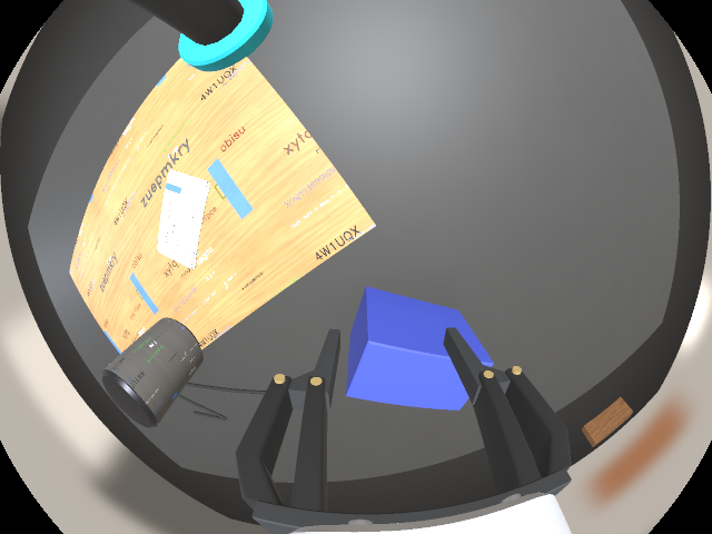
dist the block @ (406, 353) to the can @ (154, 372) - 219 mm.
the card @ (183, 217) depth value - 186 mm.
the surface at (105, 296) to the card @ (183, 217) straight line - 224 mm.
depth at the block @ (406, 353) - 134 mm.
